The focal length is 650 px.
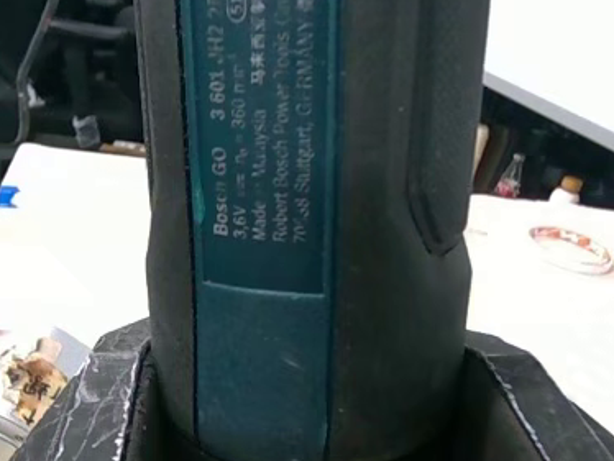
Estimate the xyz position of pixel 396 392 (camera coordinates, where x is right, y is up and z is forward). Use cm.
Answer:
(0.9, -1.7, 6.8)

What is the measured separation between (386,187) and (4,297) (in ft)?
1.33

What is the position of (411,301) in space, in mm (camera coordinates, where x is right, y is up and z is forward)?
(10, -7, 66)

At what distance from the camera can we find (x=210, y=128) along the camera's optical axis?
2.39 inches

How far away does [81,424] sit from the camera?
0.210ft

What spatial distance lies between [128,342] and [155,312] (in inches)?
0.56

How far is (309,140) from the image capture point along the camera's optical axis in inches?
2.35

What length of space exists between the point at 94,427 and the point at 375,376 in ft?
0.10

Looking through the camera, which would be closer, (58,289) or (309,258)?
(309,258)

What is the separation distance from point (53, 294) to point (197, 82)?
401 millimetres

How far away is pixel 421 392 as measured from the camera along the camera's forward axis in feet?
0.23

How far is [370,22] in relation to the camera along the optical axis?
59 mm

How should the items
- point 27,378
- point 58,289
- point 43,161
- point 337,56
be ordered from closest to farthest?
point 337,56 < point 27,378 < point 58,289 < point 43,161

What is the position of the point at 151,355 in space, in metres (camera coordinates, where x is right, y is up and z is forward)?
(-0.019, -0.015, 0.077)

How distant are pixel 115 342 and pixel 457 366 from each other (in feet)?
0.14

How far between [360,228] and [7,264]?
438 millimetres

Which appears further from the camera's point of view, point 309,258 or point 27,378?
point 27,378

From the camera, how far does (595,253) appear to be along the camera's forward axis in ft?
2.21

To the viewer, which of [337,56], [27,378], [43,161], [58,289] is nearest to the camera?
[337,56]

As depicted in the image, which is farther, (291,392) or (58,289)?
(58,289)

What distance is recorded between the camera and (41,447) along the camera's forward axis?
0.202 ft

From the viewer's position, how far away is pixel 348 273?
0.06 m

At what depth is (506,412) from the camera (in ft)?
0.23
